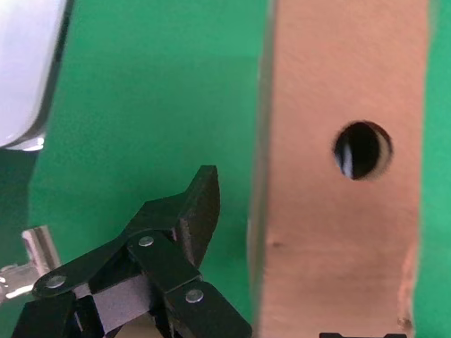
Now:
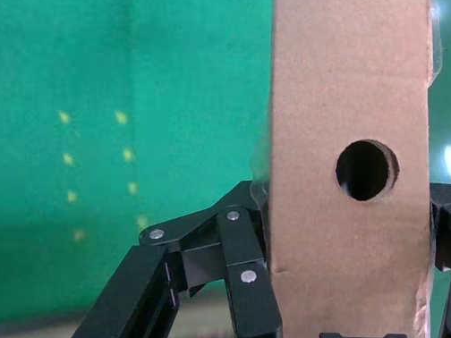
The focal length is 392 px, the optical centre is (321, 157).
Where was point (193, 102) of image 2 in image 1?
[449, 68]
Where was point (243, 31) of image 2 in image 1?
out of view
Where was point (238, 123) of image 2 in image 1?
out of view
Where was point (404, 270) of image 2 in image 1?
moved
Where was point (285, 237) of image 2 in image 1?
moved
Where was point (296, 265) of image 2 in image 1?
moved
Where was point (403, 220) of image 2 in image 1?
moved
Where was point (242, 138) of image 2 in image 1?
out of view
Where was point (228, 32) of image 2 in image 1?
out of view
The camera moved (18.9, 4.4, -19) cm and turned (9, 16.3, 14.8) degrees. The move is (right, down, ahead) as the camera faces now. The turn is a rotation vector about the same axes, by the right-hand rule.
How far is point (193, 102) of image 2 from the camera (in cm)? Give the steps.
Match in image 1: (449, 68)
Lens distortion: small
Without the rotation = (449, 68) rotated by (-9, -16.3, -14.8) degrees = (315, 119)
Disparity in x = 315 - 193 = 122 px
Pixels from centre = 315 - 321 = -6 px
Depth = (focal length × move right - pixels from centre × move ahead) / disparity = (392 × 18.9 - (-6) × (-19)) / 122 = (7408.8 - 114) / 122 = 7294.8 / 122 = 59.8 cm
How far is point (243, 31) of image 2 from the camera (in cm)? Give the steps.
Match in image 1: out of view, so can't triangulate
Estimated depth ≈ 64.9 cm
